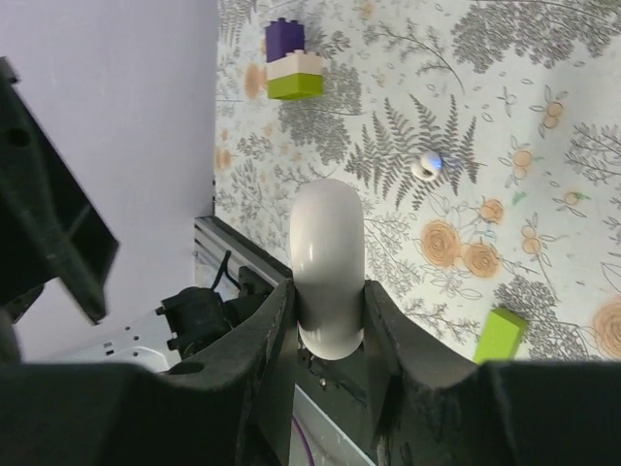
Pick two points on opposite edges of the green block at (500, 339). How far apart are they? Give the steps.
True size ≈ 2.6 cm
Endpoints: (482, 332), (517, 346)
Size in the image = √((517 − 482)² + (346 − 332)²) = 38 px
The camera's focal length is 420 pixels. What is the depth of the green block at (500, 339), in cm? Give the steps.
Distance from the camera = focal length × true size / size in the image = 420 × 2.6 / 38 = 28.7 cm
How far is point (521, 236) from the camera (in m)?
0.30
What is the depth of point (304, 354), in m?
0.54
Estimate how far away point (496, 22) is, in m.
0.29
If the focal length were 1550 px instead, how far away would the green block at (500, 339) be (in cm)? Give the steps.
Distance from the camera = focal length × true size / size in the image = 1550 × 2.6 / 38 = 106.1 cm
